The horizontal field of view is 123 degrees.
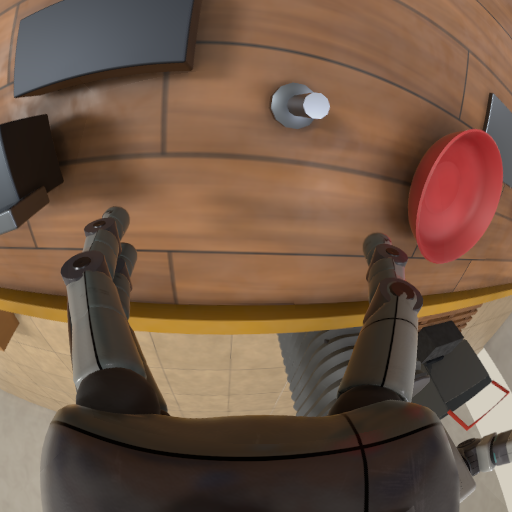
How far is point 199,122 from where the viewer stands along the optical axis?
156 millimetres

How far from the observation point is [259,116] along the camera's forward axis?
15.8 cm

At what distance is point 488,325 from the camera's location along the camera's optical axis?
9.089 ft

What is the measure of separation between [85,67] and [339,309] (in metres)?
0.33

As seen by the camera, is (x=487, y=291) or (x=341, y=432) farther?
(x=487, y=291)

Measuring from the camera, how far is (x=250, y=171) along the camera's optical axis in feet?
0.60

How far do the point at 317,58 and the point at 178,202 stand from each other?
163mm

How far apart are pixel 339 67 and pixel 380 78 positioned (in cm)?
3.9

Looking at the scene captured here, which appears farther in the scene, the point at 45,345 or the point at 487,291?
the point at 45,345

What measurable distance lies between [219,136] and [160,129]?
0.05m

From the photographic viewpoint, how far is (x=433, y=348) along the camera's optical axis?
5.624 feet

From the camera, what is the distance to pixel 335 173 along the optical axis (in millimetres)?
191

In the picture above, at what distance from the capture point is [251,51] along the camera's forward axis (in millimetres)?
128

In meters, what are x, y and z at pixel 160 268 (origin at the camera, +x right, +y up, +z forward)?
(-0.095, -0.012, 0.226)

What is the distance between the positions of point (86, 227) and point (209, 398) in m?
2.76

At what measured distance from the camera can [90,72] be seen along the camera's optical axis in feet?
0.30

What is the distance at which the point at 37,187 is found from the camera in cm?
11.1

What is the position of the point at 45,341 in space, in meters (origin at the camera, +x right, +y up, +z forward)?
(-2.011, -0.817, 1.555)

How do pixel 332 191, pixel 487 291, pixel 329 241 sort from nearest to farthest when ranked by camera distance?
pixel 332 191 → pixel 329 241 → pixel 487 291

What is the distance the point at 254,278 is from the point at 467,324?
3.86 m

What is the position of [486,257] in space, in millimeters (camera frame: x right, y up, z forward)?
(421, -3, 293)

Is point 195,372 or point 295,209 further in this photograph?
point 195,372

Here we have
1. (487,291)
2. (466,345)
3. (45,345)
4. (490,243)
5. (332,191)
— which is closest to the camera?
(332,191)
